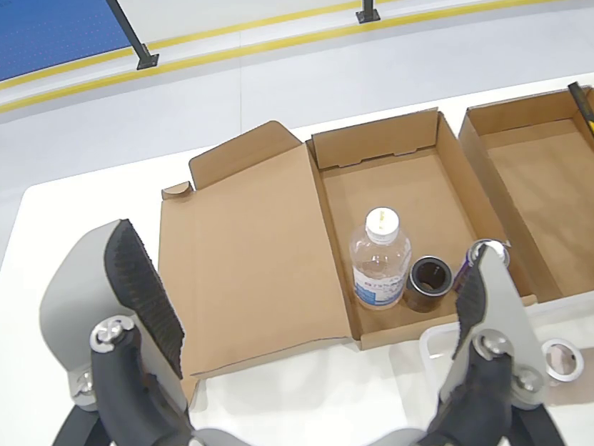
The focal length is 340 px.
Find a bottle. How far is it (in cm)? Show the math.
Position in the image: (381, 248)
Edges: (352, 262), (411, 254)
Size in the image = sqrt((411 - 352)^2 + (262 - 254)^2) = 60 px
True size ≈ 6.2 cm
Distance from the camera = focal length * true size / size in the image = 340 * 6.2 / 60 = 35.1 cm
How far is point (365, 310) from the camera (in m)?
0.460
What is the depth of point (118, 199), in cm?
60.7
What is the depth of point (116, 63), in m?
2.248
